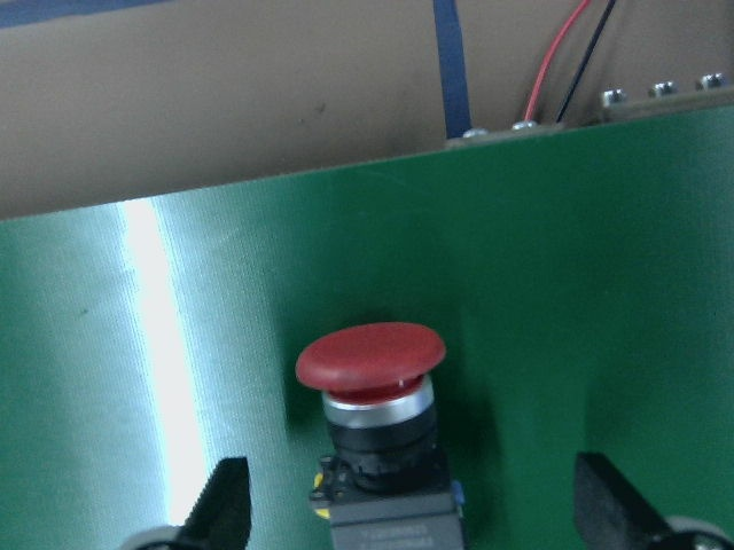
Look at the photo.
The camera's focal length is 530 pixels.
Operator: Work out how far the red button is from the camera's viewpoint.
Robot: Approximately 13.8 centimeters.
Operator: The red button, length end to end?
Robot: Approximately 4.0 centimeters.
